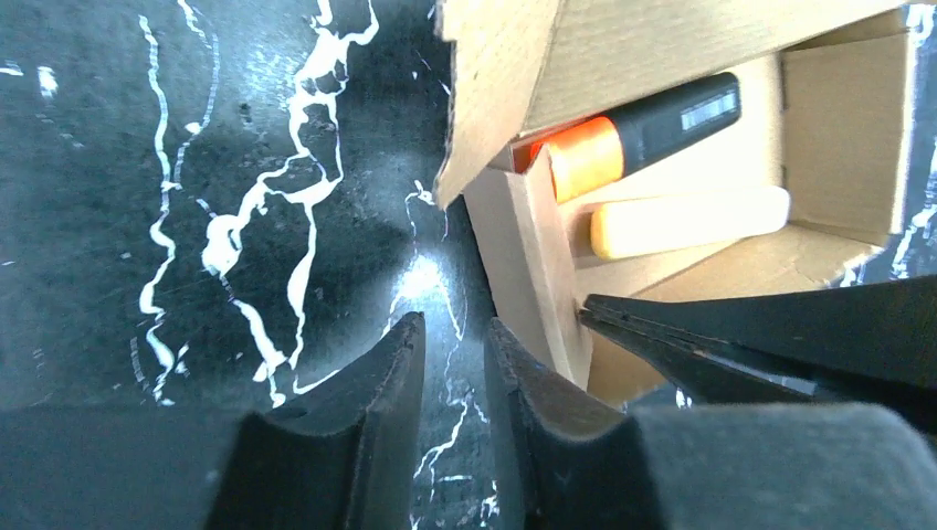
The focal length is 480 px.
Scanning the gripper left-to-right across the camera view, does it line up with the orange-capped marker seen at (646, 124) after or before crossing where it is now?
after
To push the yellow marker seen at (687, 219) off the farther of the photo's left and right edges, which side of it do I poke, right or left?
right
